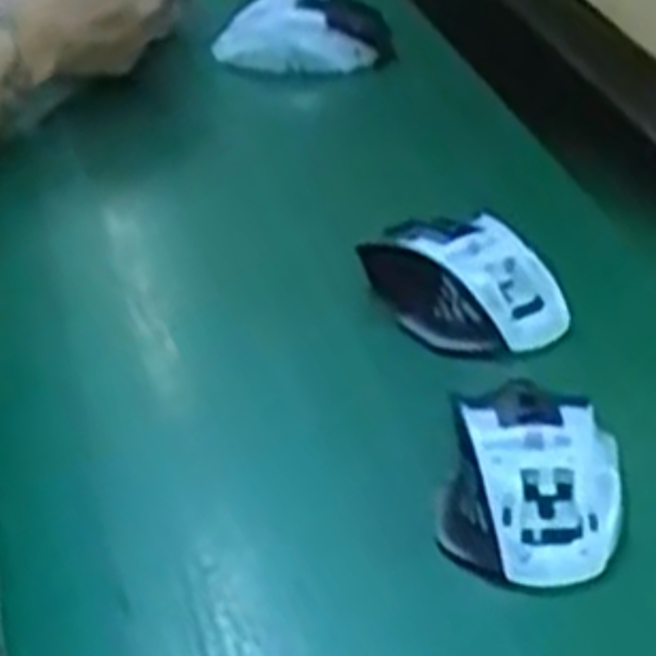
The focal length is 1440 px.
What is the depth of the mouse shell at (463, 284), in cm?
66.8
